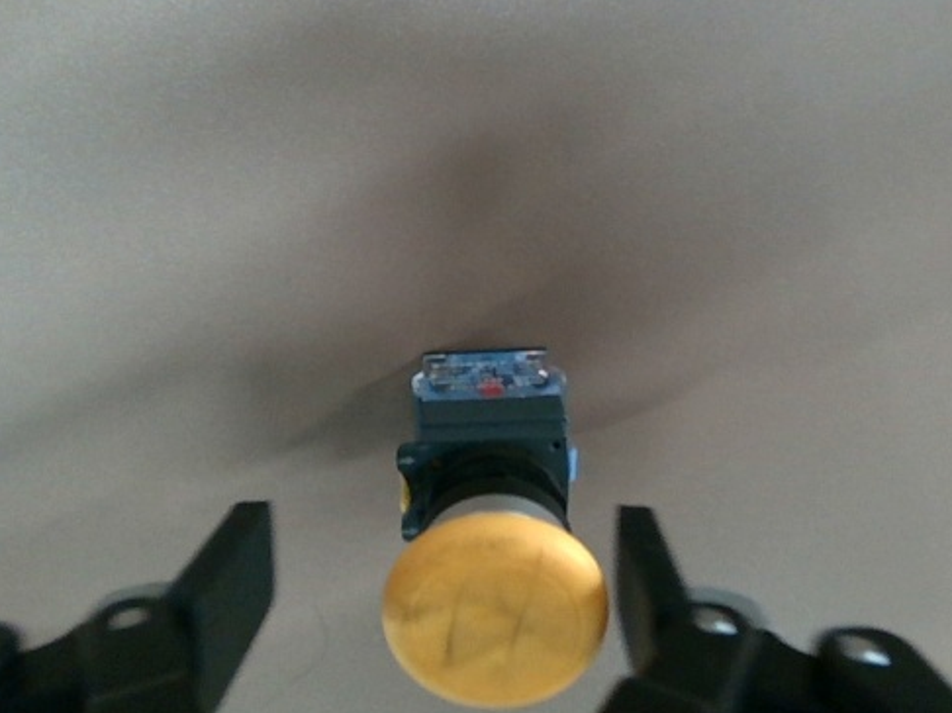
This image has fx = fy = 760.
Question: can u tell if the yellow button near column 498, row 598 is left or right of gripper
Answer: Right

